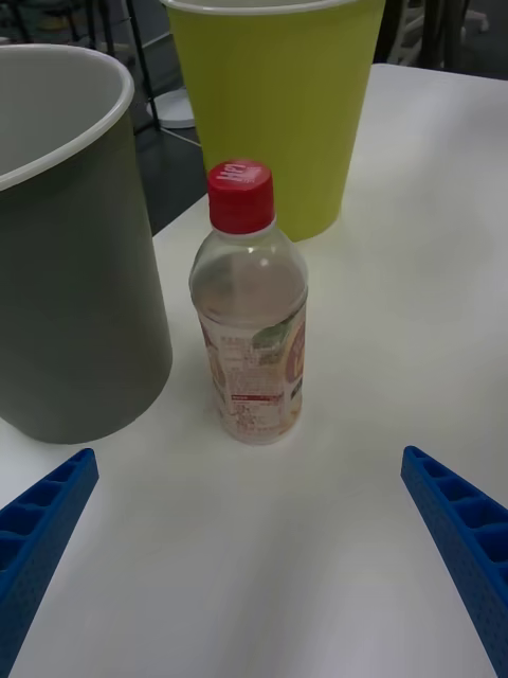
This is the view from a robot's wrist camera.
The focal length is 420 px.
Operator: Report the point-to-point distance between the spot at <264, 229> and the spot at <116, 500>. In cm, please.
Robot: roughly 23.4 cm
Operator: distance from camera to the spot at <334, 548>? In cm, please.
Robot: roughly 27.6 cm
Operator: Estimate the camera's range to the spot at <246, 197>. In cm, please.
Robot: roughly 18.1 cm
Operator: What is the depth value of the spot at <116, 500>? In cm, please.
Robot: roughly 31.2 cm
